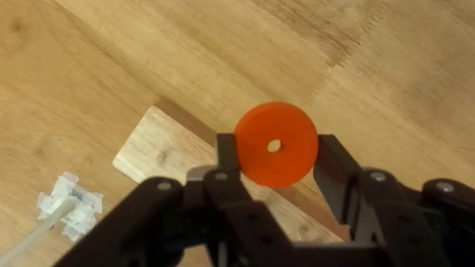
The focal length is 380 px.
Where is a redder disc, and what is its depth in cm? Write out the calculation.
Position in the image: (274, 121)
Endpoints: (271, 102), (283, 187)
Size in the image = sqrt((283 - 271)^2 + (187 - 102)^2) = 86 px
Actual size: about 3.8 cm
Depth = focal length * actual size / size in the image = 380 * 3.8 / 86 = 16.8 cm
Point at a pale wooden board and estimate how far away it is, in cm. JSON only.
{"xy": [164, 150], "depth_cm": 27.3}
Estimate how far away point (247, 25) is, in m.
0.27
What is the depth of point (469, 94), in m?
0.27
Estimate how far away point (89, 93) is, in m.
0.28
